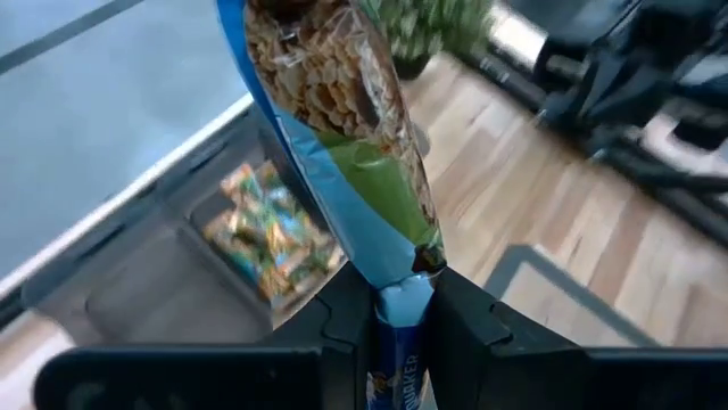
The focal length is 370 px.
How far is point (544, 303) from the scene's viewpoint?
486 mm

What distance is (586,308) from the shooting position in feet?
1.620

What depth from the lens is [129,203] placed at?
0.412 meters

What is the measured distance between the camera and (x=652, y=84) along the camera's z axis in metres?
0.340

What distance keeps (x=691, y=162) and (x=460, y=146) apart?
39.2cm

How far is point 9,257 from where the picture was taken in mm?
1111

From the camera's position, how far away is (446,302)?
7.7 centimetres

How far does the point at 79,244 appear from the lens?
1.230 ft

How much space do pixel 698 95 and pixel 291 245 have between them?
419mm

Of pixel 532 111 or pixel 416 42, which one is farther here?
pixel 532 111

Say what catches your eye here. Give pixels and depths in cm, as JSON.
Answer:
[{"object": "blue-and-green wrapped granola bar", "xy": [340, 125], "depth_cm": 7.0}]

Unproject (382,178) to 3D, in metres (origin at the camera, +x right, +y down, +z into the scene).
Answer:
(0.003, -0.006, 0.074)

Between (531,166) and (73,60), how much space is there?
171.5cm

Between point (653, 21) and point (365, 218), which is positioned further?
point (653, 21)

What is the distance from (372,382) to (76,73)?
1.817 meters

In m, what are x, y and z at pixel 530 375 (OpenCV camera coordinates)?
(0.022, 0.022, 0.049)

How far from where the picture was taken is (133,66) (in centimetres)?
145.4

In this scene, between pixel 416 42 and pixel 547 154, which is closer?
pixel 416 42
